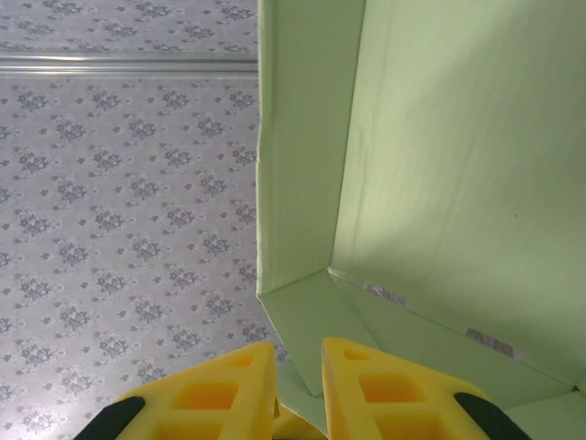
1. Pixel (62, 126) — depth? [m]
approximately 0.67 m
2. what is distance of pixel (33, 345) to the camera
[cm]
approximately 64 cm
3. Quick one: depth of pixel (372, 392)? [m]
approximately 0.07 m
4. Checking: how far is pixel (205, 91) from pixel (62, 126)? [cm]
approximately 28 cm
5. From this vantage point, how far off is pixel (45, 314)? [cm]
approximately 64 cm
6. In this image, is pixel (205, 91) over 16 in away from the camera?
yes
